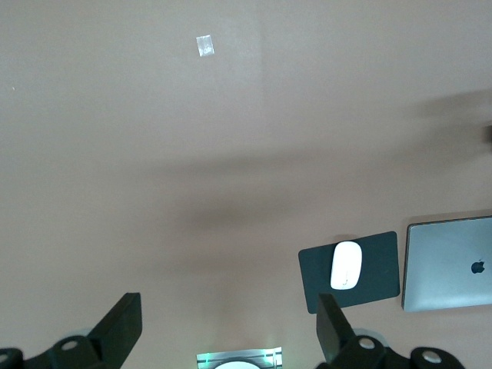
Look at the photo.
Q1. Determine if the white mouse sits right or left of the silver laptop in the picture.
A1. left

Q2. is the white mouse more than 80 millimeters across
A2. no

